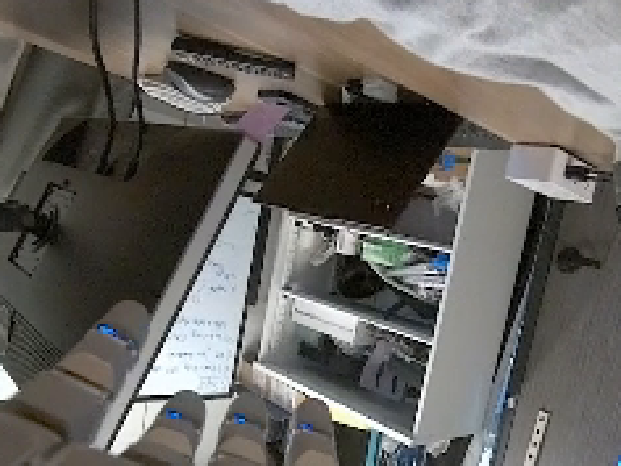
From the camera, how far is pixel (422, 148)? 31.0 in
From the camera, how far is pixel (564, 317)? 80.4 in
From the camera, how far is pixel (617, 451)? 71.9 in
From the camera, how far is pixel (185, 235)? 25.4 in
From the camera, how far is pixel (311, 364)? 101.4 in
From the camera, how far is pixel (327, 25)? 22.5 in
